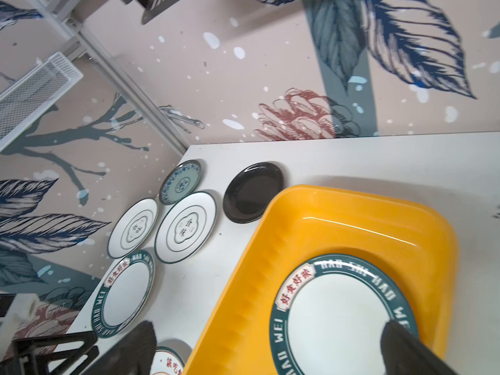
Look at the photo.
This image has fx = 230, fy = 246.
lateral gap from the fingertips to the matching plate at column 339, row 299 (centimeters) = right by 9.3
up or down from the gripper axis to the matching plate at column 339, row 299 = down
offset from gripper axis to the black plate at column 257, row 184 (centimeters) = left by 2.9 / down by 11.5
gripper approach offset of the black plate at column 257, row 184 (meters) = 0.424
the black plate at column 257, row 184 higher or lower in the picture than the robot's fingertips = higher
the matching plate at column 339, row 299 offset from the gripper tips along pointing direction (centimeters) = 15.8
